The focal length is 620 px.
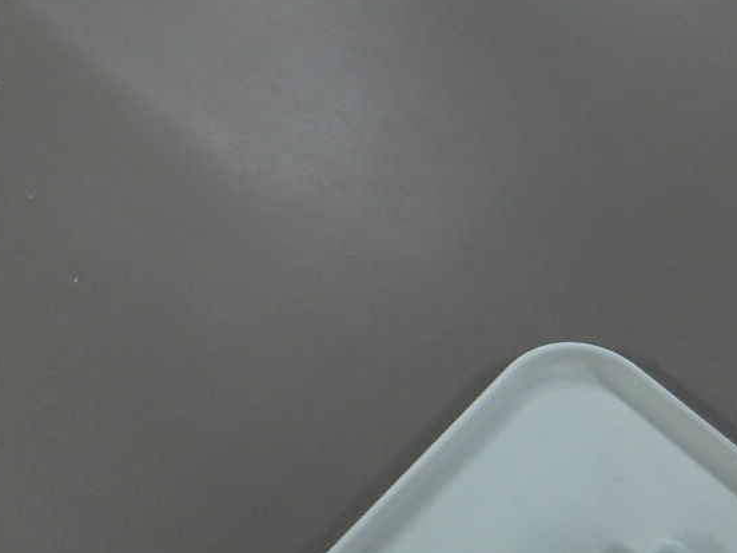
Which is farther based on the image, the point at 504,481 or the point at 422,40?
the point at 422,40

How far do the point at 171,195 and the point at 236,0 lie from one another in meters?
0.138

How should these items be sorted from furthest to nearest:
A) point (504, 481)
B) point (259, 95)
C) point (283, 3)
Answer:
point (283, 3)
point (259, 95)
point (504, 481)

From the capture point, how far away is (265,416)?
24.7 centimetres

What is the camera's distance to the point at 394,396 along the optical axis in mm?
248

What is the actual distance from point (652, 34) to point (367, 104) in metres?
0.160

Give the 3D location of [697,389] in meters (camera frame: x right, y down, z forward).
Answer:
(0.129, 0.044, 0.244)

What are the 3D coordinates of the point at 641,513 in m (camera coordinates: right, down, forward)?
(0.097, 0.084, 0.223)

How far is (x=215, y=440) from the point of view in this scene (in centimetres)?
24.3

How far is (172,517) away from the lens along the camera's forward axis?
23.1 cm

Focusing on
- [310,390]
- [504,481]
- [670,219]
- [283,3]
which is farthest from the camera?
[283,3]

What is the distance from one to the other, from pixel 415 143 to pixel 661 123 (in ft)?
0.398

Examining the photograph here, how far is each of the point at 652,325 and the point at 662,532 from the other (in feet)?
0.264

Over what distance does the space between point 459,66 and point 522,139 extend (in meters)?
0.058

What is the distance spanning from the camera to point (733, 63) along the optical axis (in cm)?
32.1

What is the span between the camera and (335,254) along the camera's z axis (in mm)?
279

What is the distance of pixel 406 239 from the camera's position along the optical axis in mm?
281

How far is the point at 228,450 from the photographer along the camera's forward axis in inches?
9.50

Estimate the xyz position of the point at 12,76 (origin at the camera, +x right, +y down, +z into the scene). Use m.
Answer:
(-0.196, -0.110, 0.338)

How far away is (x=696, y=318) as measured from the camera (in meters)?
0.258

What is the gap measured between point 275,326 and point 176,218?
0.075m

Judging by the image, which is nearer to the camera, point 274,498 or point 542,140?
point 274,498
